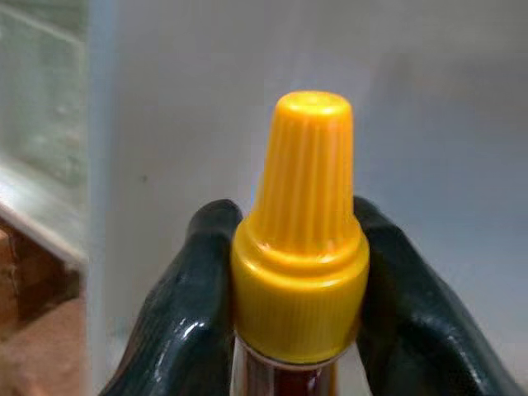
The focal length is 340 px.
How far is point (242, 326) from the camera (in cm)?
6.8
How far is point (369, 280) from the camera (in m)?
0.067
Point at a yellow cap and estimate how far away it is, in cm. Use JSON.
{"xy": [302, 239], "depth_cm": 5.9}
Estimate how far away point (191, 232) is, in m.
0.074
